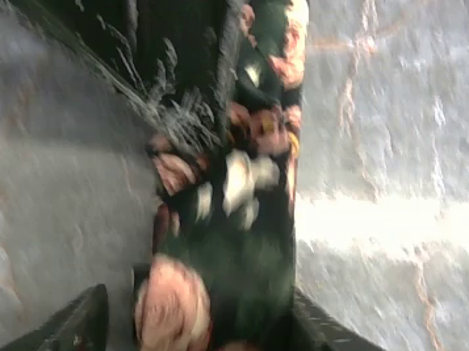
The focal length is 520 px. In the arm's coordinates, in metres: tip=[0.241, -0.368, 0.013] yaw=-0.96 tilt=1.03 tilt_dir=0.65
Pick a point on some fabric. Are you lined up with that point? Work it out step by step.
Fabric: pixel (213, 296)
Going straight down, the gripper lands at: (191, 297)
Error right in the image ≈ 0.007 m
Error up in the image ≈ 0.000 m
Image right, in the arm's axes = (cos(yaw), sin(yaw)) = (cos(-0.96), sin(-0.96)) = (0.574, -0.819)
Image up, in the arm's axes = (-sin(yaw), cos(yaw)) = (0.819, 0.574)
Move = error right · image right + error up · image up = 0.007 · (0.574, -0.819) + 0.000 · (0.819, 0.574) = (0.004, -0.006) m
New position = tip + move = (0.241, -0.368) + (0.004, -0.006) = (0.245, -0.374) m
Length of the move = √(0.004² + (-0.006)²) = 0.007 m
Lined up (within 0.02 m)? 0.007 < 0.02, so yes
